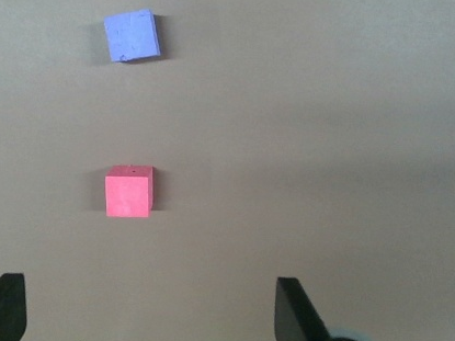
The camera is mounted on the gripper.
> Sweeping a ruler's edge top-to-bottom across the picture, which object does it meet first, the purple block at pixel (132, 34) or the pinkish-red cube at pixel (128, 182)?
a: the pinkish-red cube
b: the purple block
b: the purple block
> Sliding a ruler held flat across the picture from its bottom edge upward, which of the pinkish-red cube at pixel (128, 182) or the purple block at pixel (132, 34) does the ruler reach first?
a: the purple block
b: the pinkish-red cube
b: the pinkish-red cube
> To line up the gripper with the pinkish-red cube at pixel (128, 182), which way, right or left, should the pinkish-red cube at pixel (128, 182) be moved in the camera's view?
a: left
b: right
b: right
